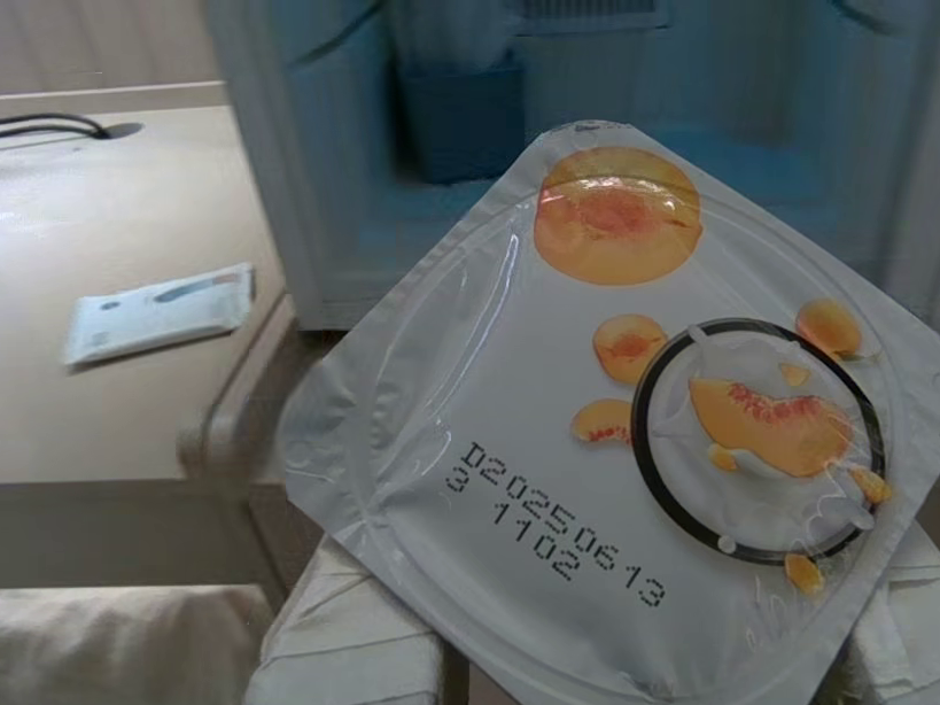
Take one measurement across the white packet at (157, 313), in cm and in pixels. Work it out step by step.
Actual span ≈ 12.2 cm
Edges: (69, 333), (251, 294)
Span in pixels = √((251 - 69)² + (333 - 294)²) = 186 px
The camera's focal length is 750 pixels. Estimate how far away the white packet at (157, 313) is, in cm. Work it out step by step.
Depth = focal length × actual span / span in pixels = 750 × 12.2 / 186 = 49.2 cm
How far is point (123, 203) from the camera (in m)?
0.70
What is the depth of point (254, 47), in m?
0.36
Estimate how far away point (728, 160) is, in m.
0.54
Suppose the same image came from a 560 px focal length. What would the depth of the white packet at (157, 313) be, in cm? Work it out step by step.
Depth = focal length × actual span / span in pixels = 560 × 12.2 / 186 = 36.7 cm
